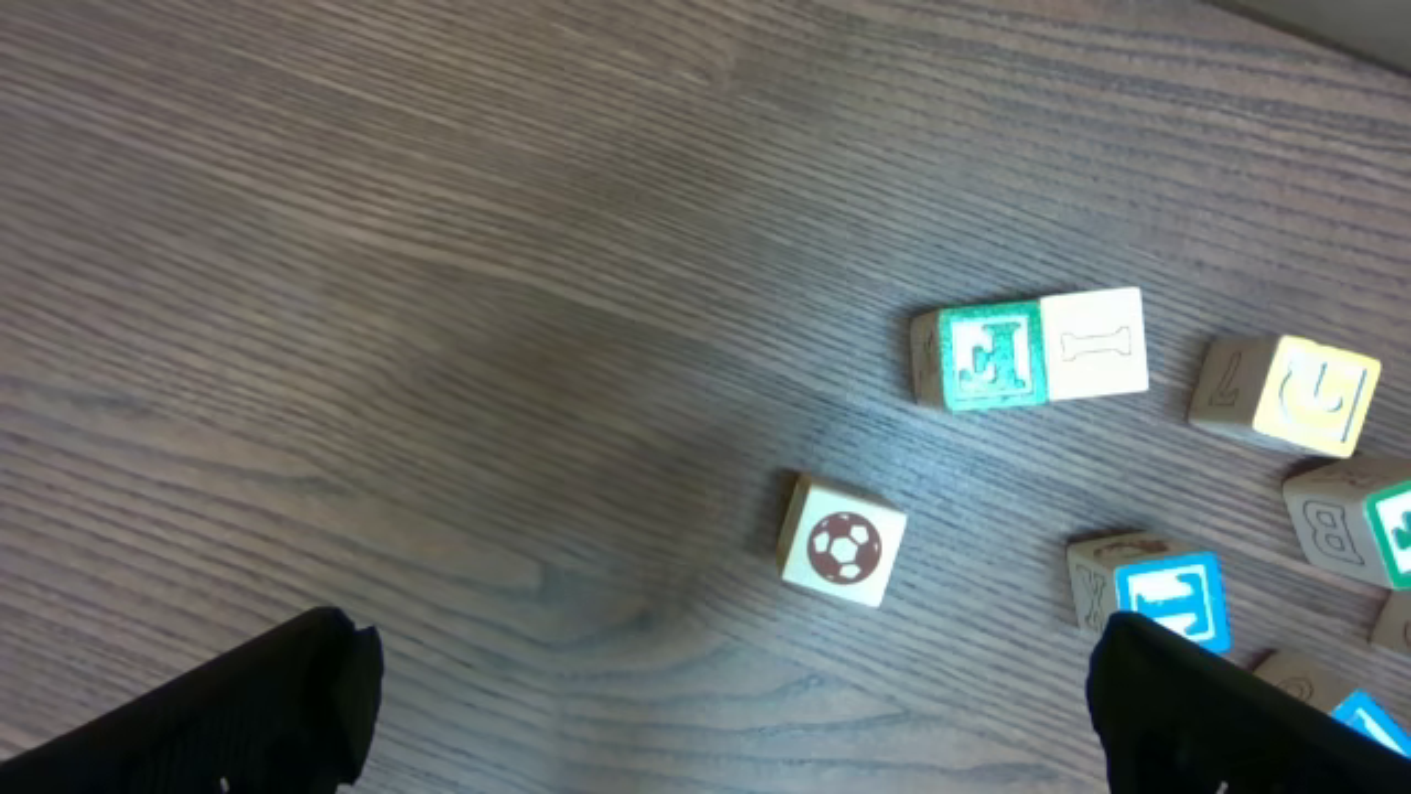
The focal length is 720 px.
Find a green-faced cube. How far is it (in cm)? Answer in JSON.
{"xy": [977, 342], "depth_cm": 20.8}
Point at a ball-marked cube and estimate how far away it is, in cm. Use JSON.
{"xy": [841, 539], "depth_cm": 21.0}
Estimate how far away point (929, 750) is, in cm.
24.3
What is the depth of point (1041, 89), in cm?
23.8
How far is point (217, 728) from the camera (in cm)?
7.3
